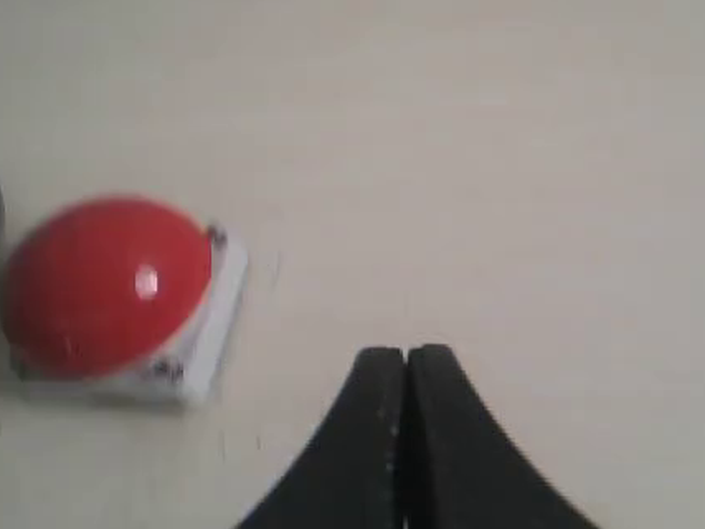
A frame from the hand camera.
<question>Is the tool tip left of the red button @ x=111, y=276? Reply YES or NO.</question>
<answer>NO</answer>
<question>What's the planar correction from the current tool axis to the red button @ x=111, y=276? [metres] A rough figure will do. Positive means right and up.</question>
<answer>(-0.11, -0.07)</answer>
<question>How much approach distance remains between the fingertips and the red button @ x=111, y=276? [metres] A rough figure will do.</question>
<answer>0.19</answer>
